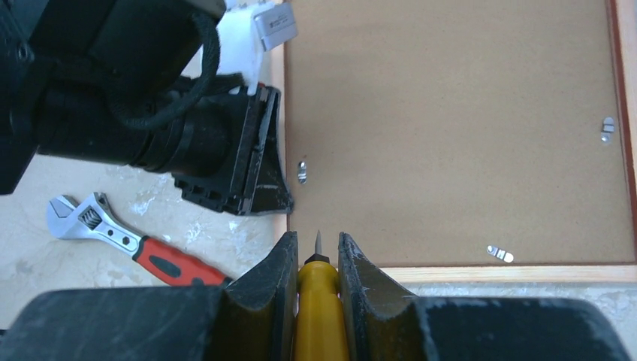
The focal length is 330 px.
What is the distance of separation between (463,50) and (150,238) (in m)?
0.373

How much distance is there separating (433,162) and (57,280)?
1.420ft

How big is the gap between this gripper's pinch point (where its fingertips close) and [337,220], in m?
0.176

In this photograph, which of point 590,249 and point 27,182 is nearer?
point 590,249

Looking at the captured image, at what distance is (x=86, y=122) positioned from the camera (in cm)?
15.6

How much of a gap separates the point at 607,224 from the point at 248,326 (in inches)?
14.26

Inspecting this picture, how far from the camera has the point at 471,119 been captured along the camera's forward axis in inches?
12.17

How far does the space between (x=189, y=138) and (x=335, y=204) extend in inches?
6.36

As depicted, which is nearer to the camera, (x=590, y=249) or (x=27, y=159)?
(x=27, y=159)

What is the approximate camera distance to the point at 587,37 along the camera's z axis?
0.301m

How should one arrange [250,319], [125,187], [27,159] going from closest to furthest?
[250,319] < [27,159] < [125,187]

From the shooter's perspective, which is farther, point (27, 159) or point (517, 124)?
point (517, 124)

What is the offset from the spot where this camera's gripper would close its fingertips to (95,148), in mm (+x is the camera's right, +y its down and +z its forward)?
(-117, -45, 19)

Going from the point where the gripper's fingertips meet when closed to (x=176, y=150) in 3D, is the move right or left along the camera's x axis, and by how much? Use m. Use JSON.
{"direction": "left", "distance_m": 0.089}

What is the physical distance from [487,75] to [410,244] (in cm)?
17.8

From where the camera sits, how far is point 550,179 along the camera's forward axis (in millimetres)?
297

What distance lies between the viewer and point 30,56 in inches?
4.83

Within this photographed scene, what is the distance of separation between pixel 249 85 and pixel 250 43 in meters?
0.029

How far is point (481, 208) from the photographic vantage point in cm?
30.3

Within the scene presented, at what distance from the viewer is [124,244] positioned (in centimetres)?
34.8

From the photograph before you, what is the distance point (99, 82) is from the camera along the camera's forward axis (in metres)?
0.150

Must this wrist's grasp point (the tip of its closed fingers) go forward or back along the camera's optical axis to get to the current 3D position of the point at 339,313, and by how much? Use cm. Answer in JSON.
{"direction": "back", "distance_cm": 4.8}

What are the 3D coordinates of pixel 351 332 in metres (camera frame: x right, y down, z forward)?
(0.006, 0.035, 0.076)

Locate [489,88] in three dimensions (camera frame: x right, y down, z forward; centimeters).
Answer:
(15.7, -9.2, 30.9)

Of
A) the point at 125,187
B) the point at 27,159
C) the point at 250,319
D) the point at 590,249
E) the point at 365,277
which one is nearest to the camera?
the point at 250,319

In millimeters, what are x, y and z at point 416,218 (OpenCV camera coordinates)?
(87, 32, 311)

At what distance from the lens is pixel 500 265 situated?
0.300 metres
